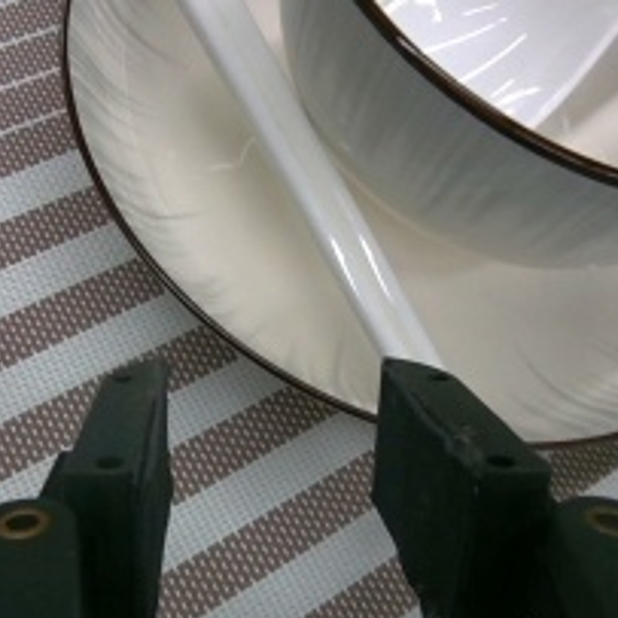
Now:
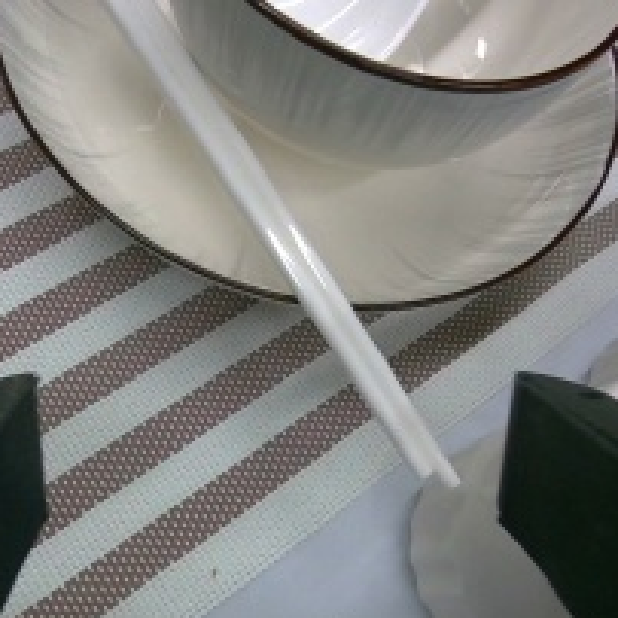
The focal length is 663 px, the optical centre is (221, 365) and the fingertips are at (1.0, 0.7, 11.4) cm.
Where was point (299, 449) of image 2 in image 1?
[390, 596]
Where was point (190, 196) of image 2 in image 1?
[282, 273]
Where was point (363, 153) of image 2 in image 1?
[492, 243]
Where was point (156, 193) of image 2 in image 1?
[241, 267]
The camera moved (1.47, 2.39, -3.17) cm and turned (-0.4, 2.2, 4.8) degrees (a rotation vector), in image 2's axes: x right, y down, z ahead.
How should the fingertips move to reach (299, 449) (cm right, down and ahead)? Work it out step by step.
In image 1: (390, 596)
Lens distortion: small
Without the rotation = (390, 596) rotated by (0.4, -2.2, -4.8) degrees = (381, 575)
Parallax in y = 575 - 449 = 126 px
Pixels from centre = 575 - 365 = 210 px
Depth = (focal length * move down - pixels from centre * move ahead) / parallax = (663 * 2.39 - 210 * (-3.17)) / 126 = (1584.57 - (-665.7)) / 126 = 2250.27 / 126 = 17.9 cm
Right of the camera = (x - centre x) * depth / focal length = (299 - 221) * 17.9 / 663 = 2.1 cm
Down from the camera = (y - centre y) * depth / focal length = (449 - 365) * 17.9 / 663 = 2.3 cm
From the fingertips = (right, down, depth) - fingertips = (2.1, 2.3, 17.9) - (1.0, 0.7, 11.4) = (1.1, 1.6, 6.5) cm
Between the fingers? no
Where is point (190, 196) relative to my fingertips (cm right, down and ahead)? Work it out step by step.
In image 1: (282, 273)
Lens distortion: small
Without the rotation = (282, 273) rotated by (0.4, -2.2, -4.8) degrees = (248, 265)
Parallax in y = 265 - 196 = 69 px
Pixels from centre = 265 - 365 = -100 px
Depth = (focal length * move down - pixels from centre * move ahead) / parallax = (663 * 2.39 - (-100) * (-3.17)) / 69 = (1584.57 - 317) / 69 = 1267.57 / 69 = 18.4 cm
Right of the camera = (x - centre x) * depth / focal length = (190 - 221) * 18.4 / 663 = -0.9 cm
Down from the camera = (y - centre y) * depth / focal length = (196 - 365) * 18.4 / 663 = -4.7 cm
From the fingertips = (right, down, depth) - fingertips = (-0.9, -4.7, 18.4) - (1.0, 0.7, 11.4) = (-1.9, -5.4, 7.0) cm
Between the fingers? no
